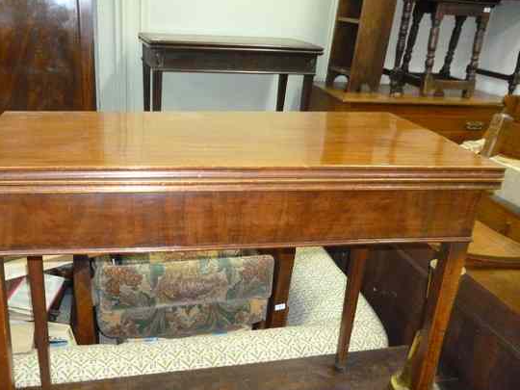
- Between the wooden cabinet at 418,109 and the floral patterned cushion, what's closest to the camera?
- the floral patterned cushion
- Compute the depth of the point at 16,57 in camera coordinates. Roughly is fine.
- ~252 centimeters
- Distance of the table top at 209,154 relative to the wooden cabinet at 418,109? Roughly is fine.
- ~187 centimeters
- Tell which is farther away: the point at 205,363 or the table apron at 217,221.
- the point at 205,363
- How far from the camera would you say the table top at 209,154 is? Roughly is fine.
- ~115 centimeters
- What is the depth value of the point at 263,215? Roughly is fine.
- ~116 centimeters
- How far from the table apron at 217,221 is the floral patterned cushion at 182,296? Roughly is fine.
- ~75 centimeters
